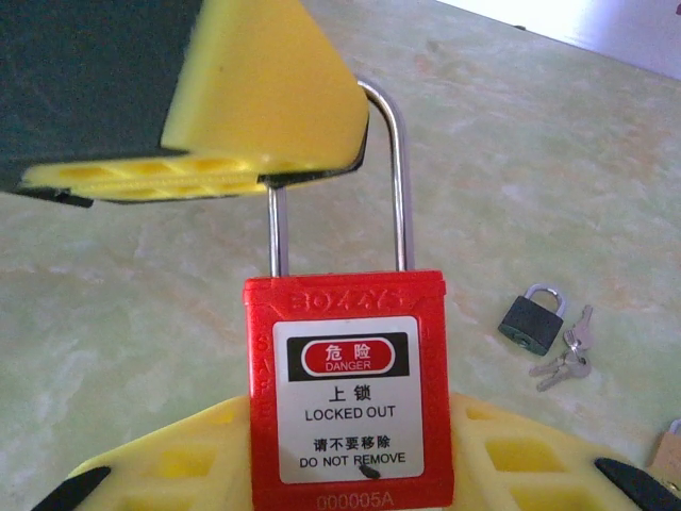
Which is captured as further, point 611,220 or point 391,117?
point 611,220

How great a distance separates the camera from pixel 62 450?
0.22 m

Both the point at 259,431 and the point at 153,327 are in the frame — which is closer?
the point at 259,431

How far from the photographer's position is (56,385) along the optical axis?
0.24 meters

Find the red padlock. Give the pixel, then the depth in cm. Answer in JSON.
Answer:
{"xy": [351, 373], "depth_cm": 7.5}

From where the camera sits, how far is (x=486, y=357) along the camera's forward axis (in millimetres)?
260

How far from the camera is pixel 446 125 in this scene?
0.41 meters

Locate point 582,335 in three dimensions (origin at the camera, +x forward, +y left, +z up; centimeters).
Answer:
(26.8, -15.6, -5.2)

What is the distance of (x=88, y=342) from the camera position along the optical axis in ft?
0.85

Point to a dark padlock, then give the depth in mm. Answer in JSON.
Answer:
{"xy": [529, 319], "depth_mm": 263}

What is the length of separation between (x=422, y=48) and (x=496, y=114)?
0.15 m

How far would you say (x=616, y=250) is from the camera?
0.32 meters

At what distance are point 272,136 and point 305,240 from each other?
0.811ft

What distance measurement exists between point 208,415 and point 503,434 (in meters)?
0.05

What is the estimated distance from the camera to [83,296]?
0.28m

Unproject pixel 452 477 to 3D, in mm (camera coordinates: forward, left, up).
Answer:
(74, -20, -40)

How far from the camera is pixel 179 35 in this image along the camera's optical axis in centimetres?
6.0

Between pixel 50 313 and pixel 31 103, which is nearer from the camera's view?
pixel 31 103

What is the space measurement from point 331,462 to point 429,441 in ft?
0.06
